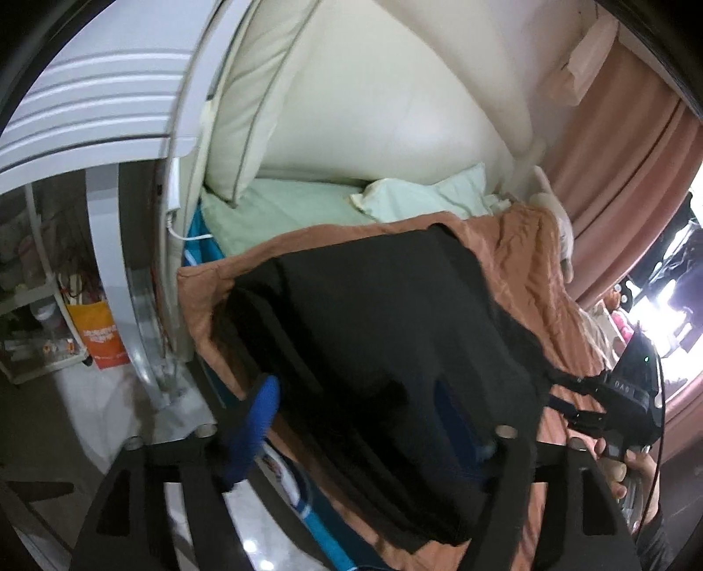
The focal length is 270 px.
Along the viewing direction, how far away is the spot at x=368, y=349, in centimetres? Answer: 17.1 cm.
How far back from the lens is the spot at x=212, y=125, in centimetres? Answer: 23.5 cm.
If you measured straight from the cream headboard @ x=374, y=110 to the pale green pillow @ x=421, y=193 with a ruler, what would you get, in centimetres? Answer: 26.7 cm.
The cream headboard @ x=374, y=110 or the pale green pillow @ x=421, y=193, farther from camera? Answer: The pale green pillow.
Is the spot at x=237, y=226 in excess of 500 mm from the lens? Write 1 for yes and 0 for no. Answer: 0
